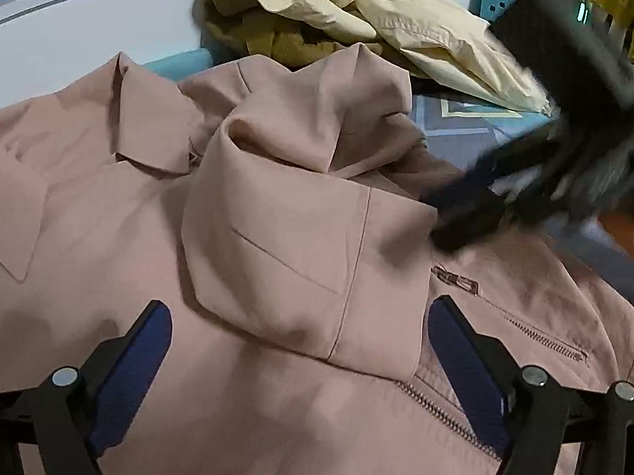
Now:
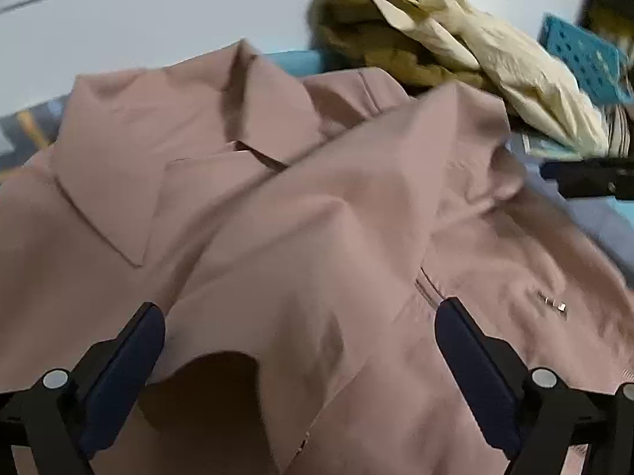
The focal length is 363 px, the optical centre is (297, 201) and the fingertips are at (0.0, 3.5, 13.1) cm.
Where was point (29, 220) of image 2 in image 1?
out of view
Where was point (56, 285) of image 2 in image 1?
out of view
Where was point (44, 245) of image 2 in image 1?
out of view
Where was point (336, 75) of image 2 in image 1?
[216, 69]
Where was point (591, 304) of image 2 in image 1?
[511, 275]
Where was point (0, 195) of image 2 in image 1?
out of view
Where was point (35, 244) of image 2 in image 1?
out of view
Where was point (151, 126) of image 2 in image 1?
[45, 150]
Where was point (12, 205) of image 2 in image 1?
out of view
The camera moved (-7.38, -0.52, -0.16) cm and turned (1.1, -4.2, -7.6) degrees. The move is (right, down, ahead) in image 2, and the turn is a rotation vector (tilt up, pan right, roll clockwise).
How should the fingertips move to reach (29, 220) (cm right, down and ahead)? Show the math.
Same point in image 1: out of view, so can't triangulate
Estimated depth ~ 17.2 cm
Right of the camera ~ -16.0 cm
Down from the camera ~ 1.1 cm
From the fingertips = (right, down, depth) - fingertips = (-16.0, 1.1, 17.2) - (0.0, 3.5, 13.1) = (-16.0, -2.4, 4.1) cm
Between the fingers? no
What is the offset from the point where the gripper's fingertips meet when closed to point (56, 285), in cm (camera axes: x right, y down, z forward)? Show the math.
Same point in image 1: out of view, so can't triangulate
Estimated depth ~ 15.7 cm
Right of the camera ~ -12.8 cm
Down from the camera ~ 4.4 cm
From the fingertips = (right, down, depth) - fingertips = (-12.8, 4.4, 15.7) - (0.0, 3.5, 13.1) = (-12.8, 0.9, 2.6) cm
Between the fingers? no
